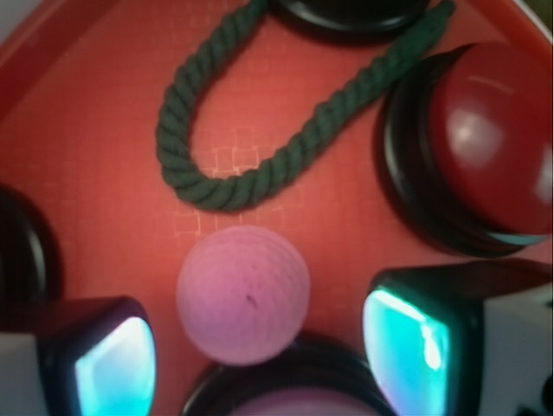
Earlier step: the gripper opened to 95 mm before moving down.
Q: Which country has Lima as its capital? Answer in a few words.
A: Peru
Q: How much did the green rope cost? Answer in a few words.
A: Can't tell from the photo.
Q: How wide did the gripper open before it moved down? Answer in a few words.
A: 95 mm
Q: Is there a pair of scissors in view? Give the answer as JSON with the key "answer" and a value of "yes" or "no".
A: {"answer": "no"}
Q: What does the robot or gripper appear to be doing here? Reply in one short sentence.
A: It seems to be reaching down to pick up a small round object from a red surface.
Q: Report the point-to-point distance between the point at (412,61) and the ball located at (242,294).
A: 11.5 centimetres
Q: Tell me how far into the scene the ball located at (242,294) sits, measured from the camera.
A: 7.6 centimetres
